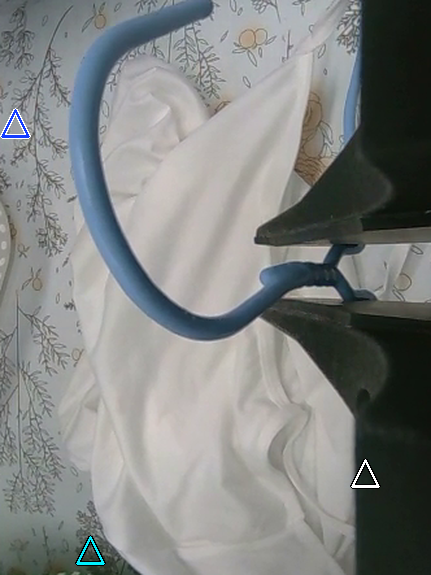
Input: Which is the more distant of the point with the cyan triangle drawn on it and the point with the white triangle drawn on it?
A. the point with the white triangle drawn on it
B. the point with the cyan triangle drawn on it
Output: B. the point with the cyan triangle drawn on it
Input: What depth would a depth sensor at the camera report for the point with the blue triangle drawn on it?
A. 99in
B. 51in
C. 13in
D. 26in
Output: C. 13in
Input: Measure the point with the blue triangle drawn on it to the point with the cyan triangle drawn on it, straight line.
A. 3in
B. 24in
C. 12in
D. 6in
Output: C. 12in
